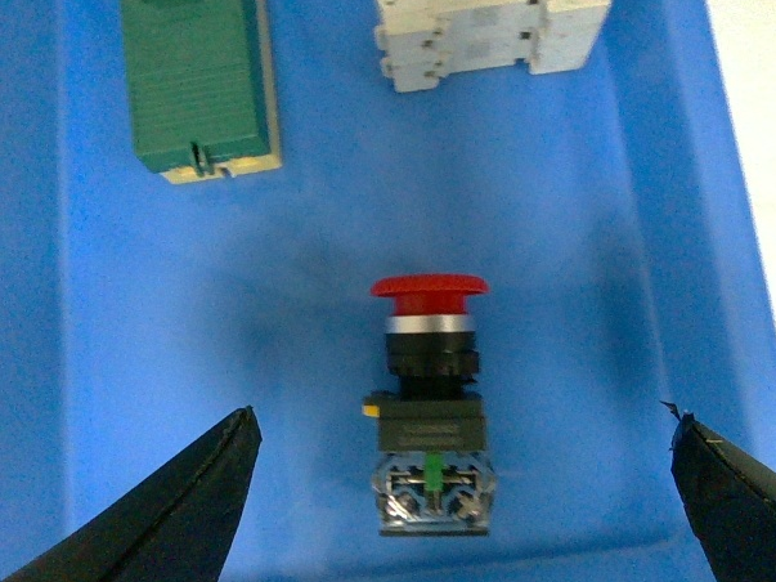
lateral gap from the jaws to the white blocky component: 18mm right.
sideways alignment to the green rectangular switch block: 79mm left.
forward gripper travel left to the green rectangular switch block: 107mm.
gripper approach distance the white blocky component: 121mm.
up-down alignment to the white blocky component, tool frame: 62mm up.
